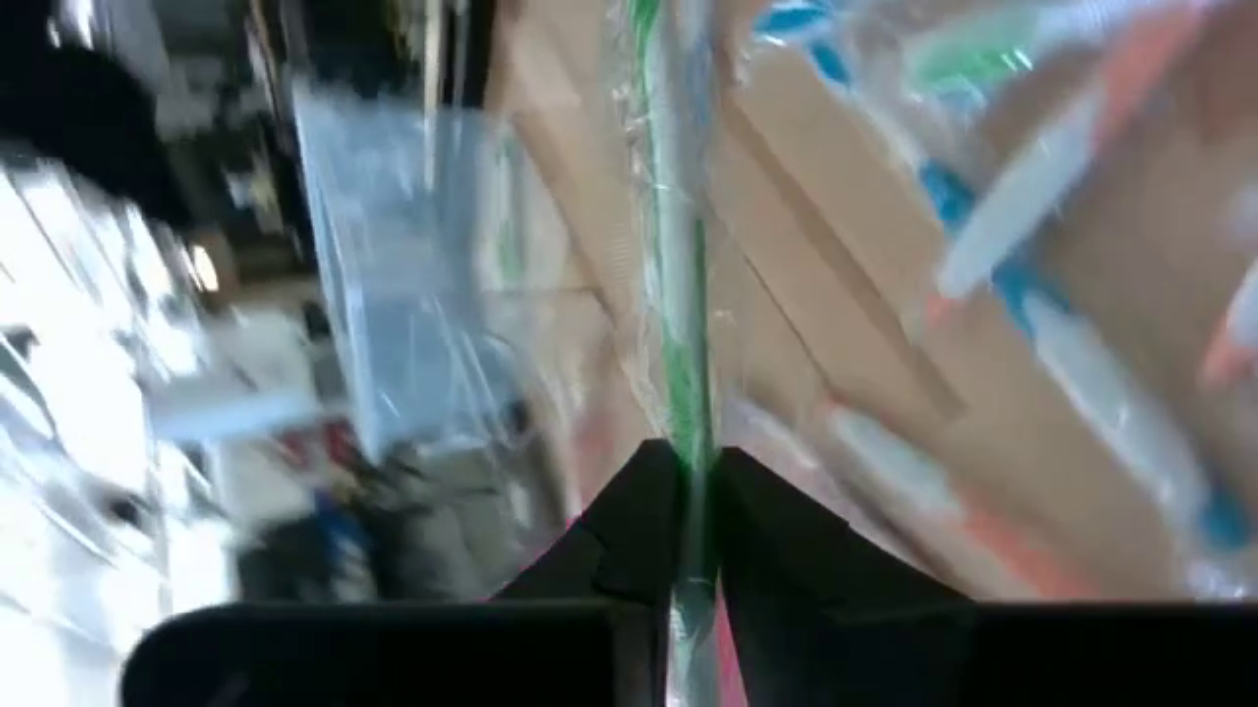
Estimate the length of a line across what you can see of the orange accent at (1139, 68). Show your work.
Actual size ≈ 1.2 cm
Opposite edges: (1113, 47), (1157, 83)
Size in the image = sqrt((1157 - 1113)^2 + (83 - 47)^2) = 57 px
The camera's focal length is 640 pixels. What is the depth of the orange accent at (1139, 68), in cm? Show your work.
Distance from the camera = focal length * actual size / size in the image = 640 * 1.2 / 57 = 13.5 cm
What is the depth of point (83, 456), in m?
3.454
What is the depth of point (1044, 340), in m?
0.161
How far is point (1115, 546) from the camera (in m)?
0.164
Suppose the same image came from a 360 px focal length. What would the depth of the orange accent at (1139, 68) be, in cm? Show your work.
Distance from the camera = focal length * actual size / size in the image = 360 * 1.2 / 57 = 7.6 cm
